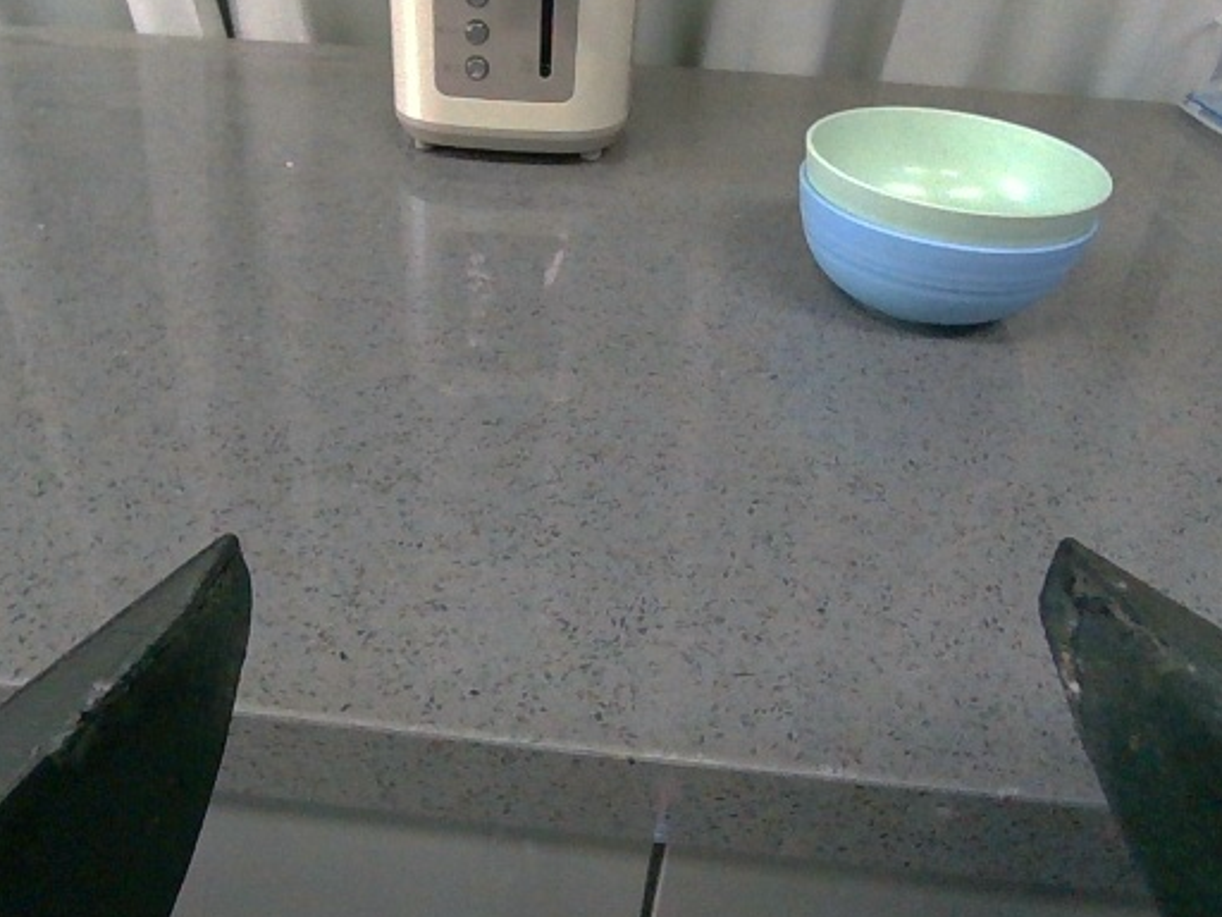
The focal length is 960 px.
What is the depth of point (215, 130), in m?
0.650
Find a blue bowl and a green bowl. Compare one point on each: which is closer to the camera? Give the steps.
Blue bowl: pixel (917, 280), depth ≈ 41.3 cm
Green bowl: pixel (955, 177), depth ≈ 50.0 cm
Comparison: 41.3 < 50.0
Closer: blue bowl
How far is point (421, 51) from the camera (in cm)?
57.1
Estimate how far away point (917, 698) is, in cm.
26.9
